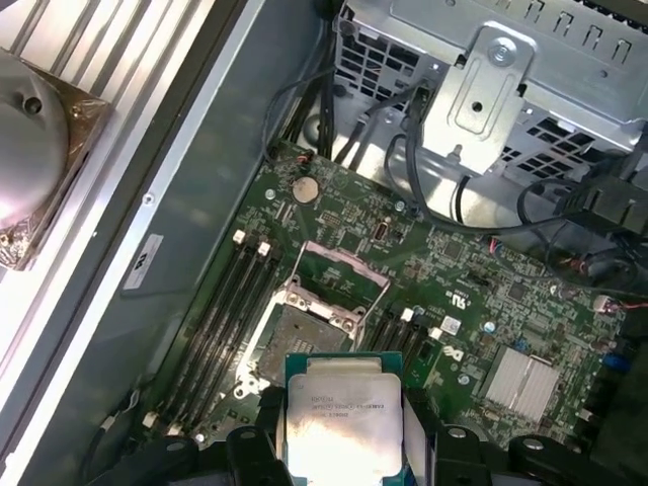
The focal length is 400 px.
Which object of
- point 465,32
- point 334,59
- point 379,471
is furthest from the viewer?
point 334,59

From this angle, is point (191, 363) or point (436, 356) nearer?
point (436, 356)

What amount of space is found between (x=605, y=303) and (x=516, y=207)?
0.319 feet

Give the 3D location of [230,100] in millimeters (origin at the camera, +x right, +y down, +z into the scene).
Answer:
(-44, -70, 192)

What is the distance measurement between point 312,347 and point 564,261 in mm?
204

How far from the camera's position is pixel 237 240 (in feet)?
0.958

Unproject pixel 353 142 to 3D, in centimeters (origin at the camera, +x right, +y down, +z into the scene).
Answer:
(2.6, -8.6, 33.0)

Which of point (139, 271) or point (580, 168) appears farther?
point (580, 168)

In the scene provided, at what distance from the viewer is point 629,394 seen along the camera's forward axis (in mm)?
283

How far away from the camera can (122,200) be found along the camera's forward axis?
161mm

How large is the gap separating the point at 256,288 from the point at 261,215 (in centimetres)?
5.6

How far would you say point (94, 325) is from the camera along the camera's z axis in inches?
6.28

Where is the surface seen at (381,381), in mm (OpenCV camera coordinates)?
(22, 50, 149)

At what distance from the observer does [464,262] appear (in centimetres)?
30.9

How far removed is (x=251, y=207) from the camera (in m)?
0.312

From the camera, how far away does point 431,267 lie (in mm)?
309

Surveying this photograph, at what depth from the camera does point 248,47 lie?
0.586ft

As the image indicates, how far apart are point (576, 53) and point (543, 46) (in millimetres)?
20

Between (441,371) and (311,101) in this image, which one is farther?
(311,101)

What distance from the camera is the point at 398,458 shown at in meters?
0.149

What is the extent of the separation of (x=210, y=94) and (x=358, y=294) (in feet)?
0.618

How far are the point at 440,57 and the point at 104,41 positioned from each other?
29.0 centimetres

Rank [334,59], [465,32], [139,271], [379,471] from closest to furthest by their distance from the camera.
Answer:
[379,471] → [139,271] → [465,32] → [334,59]
